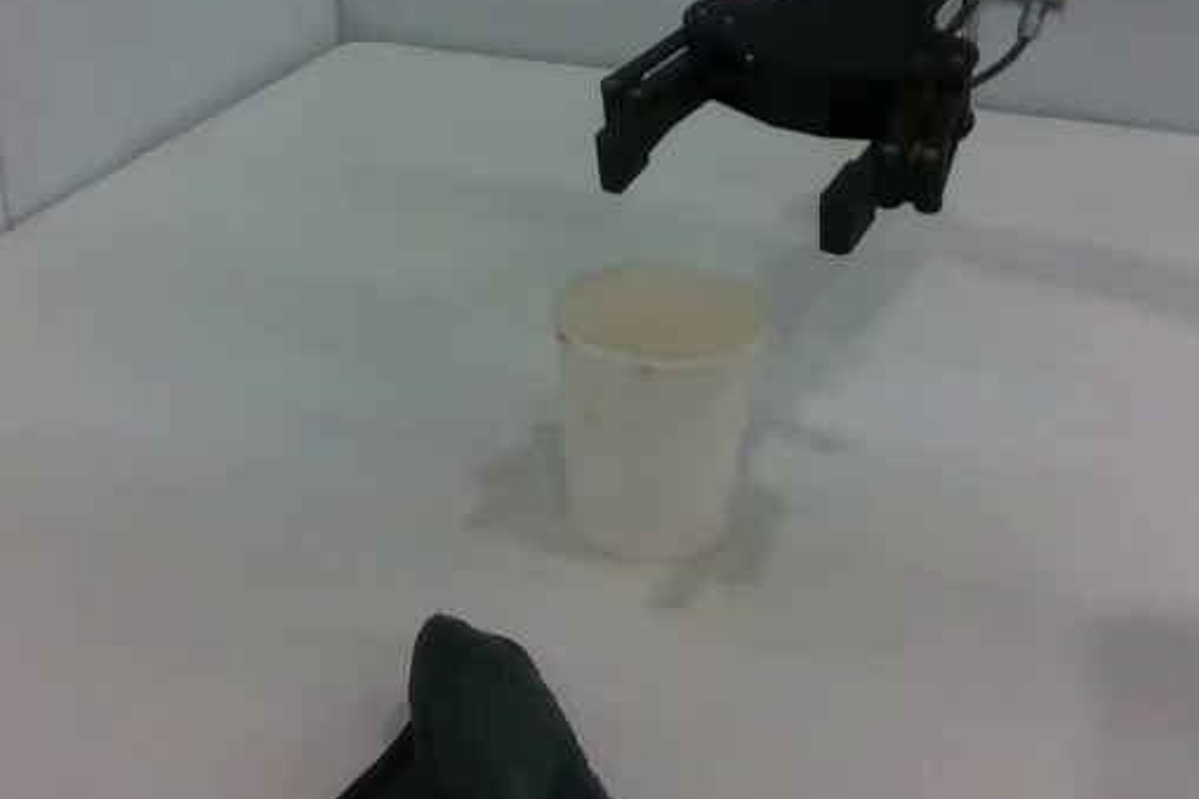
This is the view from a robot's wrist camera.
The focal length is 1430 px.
- What's the overall length of the white paper cup, in m?
- 0.097 meters.
- How broad is the white paper cup, in m?
- 0.057 meters.
- Looking at this photo, what's the depth of the white paper cup, in m?
- 0.476 meters.
